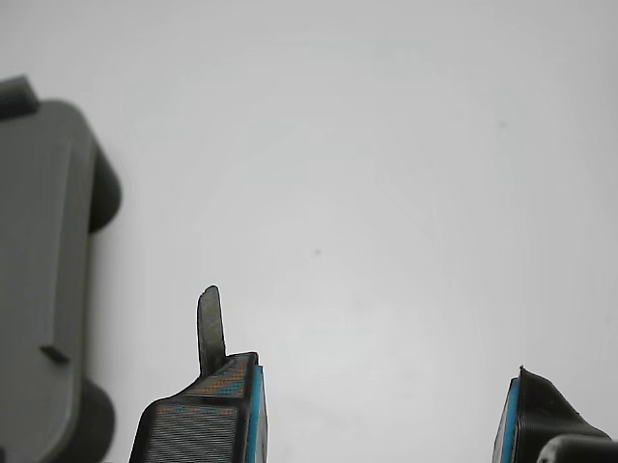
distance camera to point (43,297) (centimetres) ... 23.1
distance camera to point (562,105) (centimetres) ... 34.6
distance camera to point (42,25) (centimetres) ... 39.8
